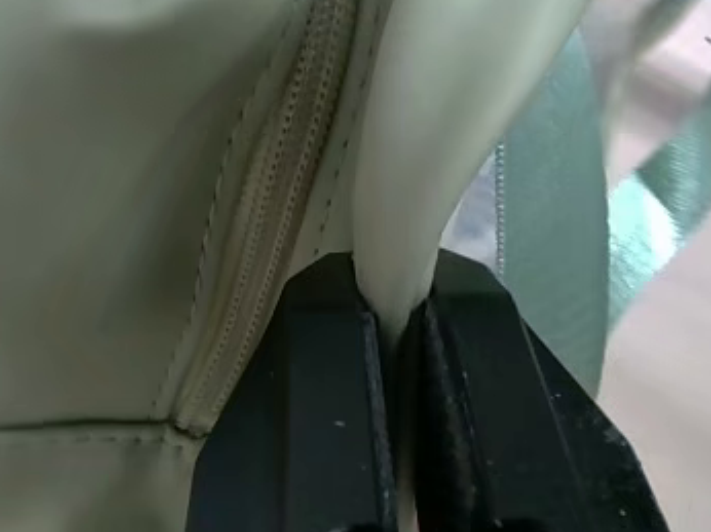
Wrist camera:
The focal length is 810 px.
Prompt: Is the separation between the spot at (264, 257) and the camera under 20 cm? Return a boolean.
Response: true

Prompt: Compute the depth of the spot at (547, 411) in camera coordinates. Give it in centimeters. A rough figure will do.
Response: ~7 cm

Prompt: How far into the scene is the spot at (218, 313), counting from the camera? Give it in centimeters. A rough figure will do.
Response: ~10 cm

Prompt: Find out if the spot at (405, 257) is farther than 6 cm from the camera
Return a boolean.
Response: true

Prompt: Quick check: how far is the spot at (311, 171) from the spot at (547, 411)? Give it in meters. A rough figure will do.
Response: ~0.04 m

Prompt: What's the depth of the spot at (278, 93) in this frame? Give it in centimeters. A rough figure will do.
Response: ~9 cm

